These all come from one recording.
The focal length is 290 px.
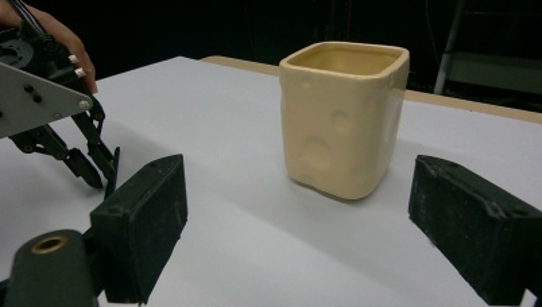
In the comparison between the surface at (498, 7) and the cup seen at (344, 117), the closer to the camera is the cup seen at (344, 117).
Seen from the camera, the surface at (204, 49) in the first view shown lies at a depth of 168.9 cm.
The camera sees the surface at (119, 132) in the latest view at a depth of 38.3 cm.
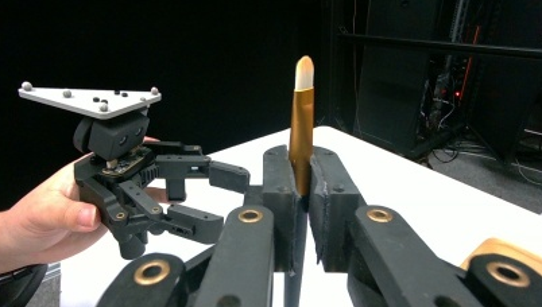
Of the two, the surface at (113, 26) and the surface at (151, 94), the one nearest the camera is the surface at (151, 94).
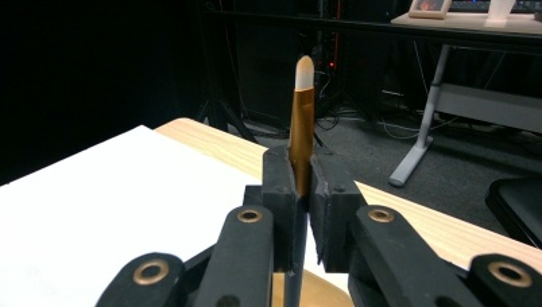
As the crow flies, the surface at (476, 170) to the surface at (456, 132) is 38.0 cm.
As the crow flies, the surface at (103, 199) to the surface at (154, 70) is 116.6 cm.
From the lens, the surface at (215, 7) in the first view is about 147.4 cm away.
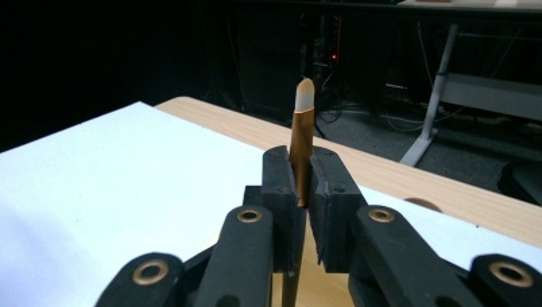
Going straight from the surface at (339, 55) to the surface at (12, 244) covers 199.5 cm.
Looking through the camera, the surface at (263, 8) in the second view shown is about 135.4 cm away.
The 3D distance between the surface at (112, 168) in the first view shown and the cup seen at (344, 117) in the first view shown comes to 21.9 cm.
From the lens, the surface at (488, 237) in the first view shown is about 6.5 cm away.
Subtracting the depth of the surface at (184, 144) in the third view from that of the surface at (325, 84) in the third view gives 143.1 cm.
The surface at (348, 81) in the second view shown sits 157.2 cm from the camera.
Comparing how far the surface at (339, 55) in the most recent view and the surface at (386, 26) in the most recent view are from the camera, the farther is the surface at (339, 55) in the most recent view.
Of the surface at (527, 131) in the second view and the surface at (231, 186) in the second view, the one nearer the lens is the surface at (231, 186) in the second view.
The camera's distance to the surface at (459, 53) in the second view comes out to 98.8 cm.
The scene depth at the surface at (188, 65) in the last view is 160.3 cm.
